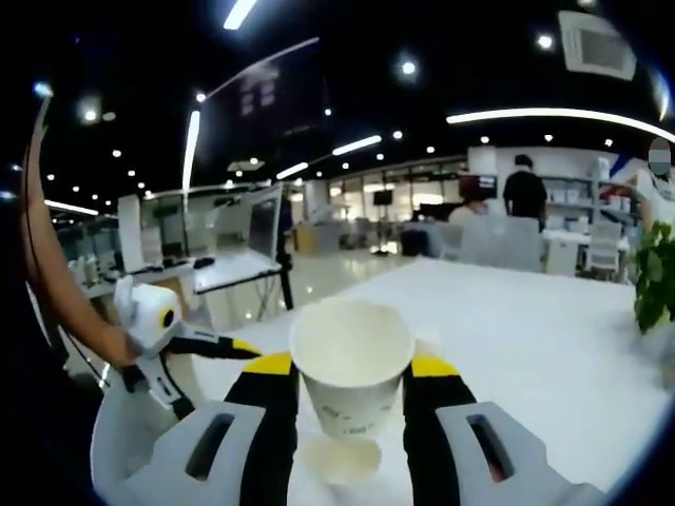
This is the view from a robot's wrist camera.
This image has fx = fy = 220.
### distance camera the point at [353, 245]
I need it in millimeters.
6099

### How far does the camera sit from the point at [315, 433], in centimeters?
24.4

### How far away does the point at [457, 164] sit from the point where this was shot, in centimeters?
496.6

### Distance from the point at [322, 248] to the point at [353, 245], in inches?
36.8

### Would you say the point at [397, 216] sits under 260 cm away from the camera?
nope

